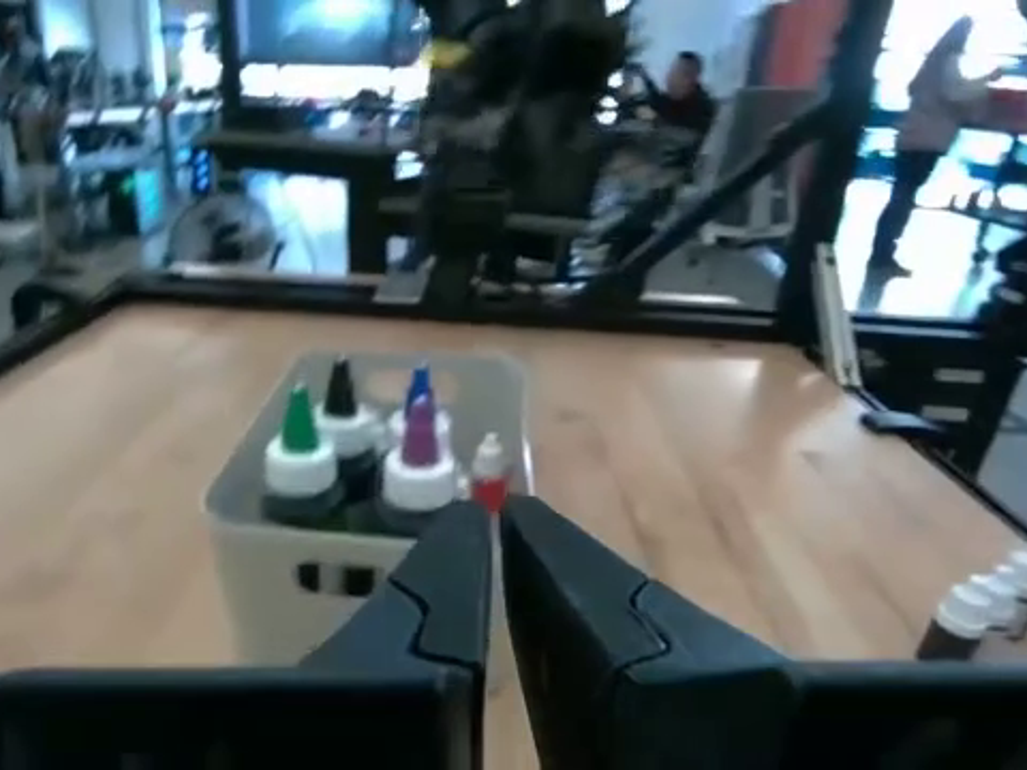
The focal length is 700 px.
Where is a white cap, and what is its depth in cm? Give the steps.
Pixel: (298, 471)
Opposite edges: (266, 467), (336, 467)
Apparent size = 336 - 266 = 70 px
Real size ≈ 2.7 cm
Distance = focal length · real size / apparent size = 700 · 2.7 / 70 = 27.0 cm
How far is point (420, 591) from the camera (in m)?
0.073
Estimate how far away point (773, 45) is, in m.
3.146
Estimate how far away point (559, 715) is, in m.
0.077
